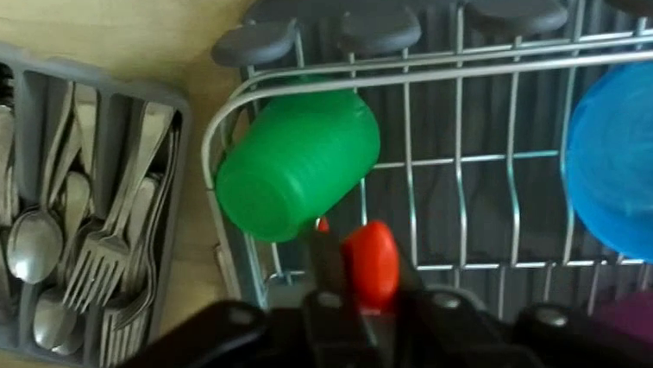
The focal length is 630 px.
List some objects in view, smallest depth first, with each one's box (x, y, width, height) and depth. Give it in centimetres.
- green plastic cup: [215, 90, 165, 152]; 33.7 cm
- metal spoon: [59, 172, 32, 106]; 50.2 cm
- metal spoon: [6, 144, 59, 140]; 52.3 cm
- metal fork: [63, 103, 112, 211]; 53.0 cm
- metal spoon: [33, 286, 38, 64]; 57.4 cm
- metal spoon: [53, 314, 32, 42]; 58.5 cm

